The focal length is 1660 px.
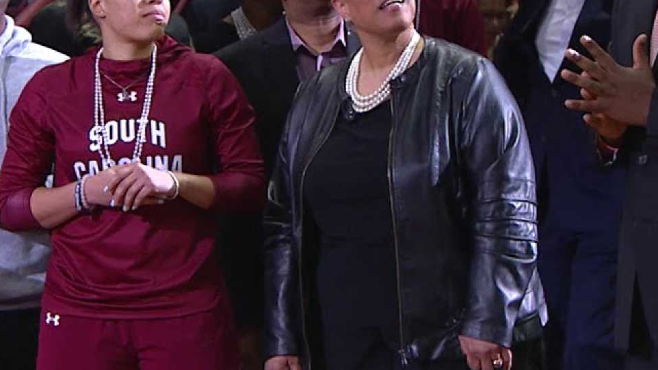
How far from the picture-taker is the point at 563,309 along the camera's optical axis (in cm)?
541

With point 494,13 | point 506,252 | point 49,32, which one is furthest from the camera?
point 494,13

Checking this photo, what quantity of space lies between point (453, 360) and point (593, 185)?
152 cm

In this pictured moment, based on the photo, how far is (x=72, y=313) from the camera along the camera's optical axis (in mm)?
4037

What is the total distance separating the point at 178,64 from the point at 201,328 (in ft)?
2.22

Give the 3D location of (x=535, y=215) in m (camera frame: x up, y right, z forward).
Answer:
(-0.07, 0.48, 3.91)

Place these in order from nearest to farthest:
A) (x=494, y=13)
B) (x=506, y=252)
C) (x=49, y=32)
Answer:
1. (x=506, y=252)
2. (x=49, y=32)
3. (x=494, y=13)

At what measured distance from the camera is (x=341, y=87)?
409cm

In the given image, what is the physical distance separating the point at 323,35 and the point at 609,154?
114 centimetres

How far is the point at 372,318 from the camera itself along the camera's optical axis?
394 cm

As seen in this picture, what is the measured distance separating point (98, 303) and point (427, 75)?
968 millimetres

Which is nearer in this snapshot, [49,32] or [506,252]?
[506,252]

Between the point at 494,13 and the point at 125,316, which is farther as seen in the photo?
the point at 494,13

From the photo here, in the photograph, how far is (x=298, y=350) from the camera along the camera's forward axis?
4.08 m

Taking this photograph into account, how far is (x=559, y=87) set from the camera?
5.37 m

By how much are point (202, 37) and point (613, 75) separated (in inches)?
84.3

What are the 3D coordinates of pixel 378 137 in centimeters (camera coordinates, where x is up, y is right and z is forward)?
(11, 12, 398)

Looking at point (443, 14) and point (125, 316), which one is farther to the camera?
point (443, 14)

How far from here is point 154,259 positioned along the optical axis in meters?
4.03

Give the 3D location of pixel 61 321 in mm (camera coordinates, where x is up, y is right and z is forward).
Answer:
(-334, -652, 4052)

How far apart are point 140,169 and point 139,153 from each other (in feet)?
0.58

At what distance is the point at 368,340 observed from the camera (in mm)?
3962

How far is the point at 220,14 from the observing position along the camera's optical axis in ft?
19.1
